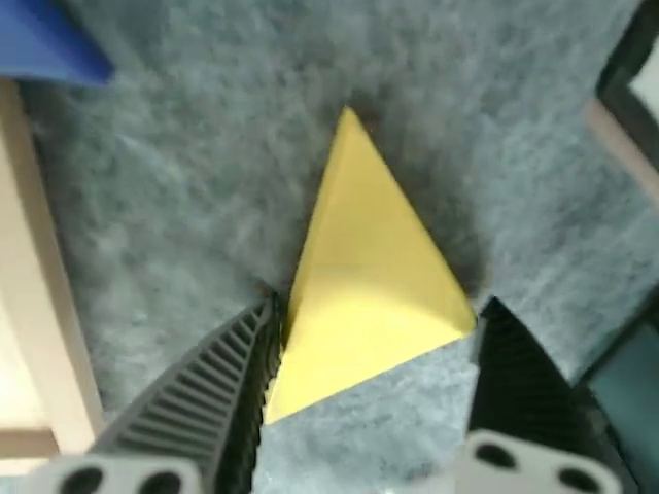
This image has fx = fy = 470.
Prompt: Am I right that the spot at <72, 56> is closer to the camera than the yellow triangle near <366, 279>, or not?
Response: yes

